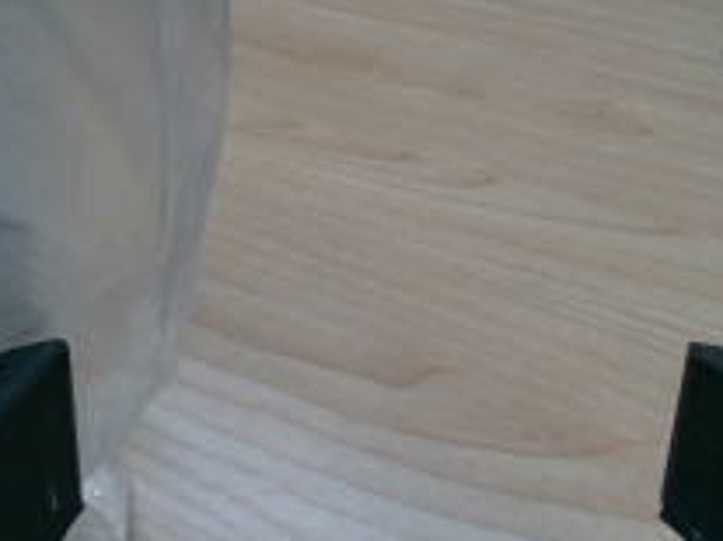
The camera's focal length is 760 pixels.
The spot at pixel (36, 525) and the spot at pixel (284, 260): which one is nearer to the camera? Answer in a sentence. Looking at the spot at pixel (36, 525) and the spot at pixel (284, 260), the camera sits closer to the spot at pixel (36, 525).
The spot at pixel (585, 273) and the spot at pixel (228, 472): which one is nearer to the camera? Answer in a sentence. Looking at the spot at pixel (585, 273) and the spot at pixel (228, 472), the camera sits closer to the spot at pixel (228, 472).
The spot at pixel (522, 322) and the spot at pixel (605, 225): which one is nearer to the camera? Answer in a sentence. Looking at the spot at pixel (522, 322) and the spot at pixel (605, 225), the camera sits closer to the spot at pixel (522, 322).
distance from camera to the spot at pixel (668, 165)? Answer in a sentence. Looking through the camera, the spot at pixel (668, 165) is about 29.8 cm away.
